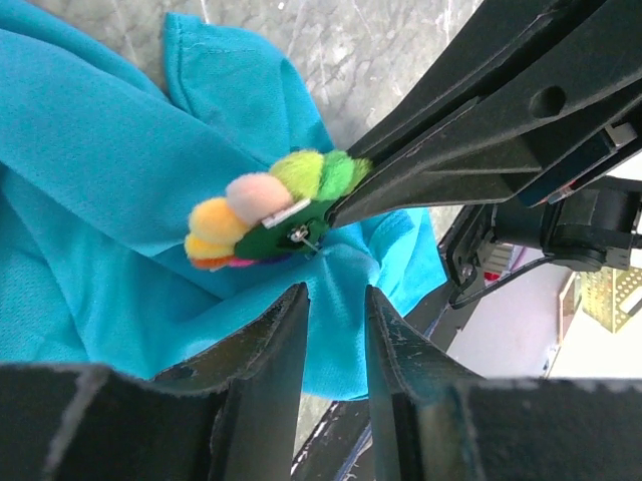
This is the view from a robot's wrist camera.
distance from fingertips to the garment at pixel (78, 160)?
About 9.4 centimeters

